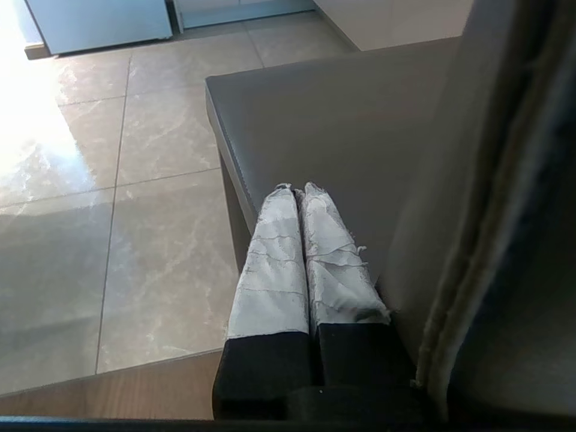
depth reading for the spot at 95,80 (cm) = 174.7
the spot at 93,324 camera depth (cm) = 86.9
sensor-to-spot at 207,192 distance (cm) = 118.5
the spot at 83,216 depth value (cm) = 111.7
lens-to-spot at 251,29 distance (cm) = 208.9
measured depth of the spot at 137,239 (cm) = 105.3
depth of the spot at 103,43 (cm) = 194.7
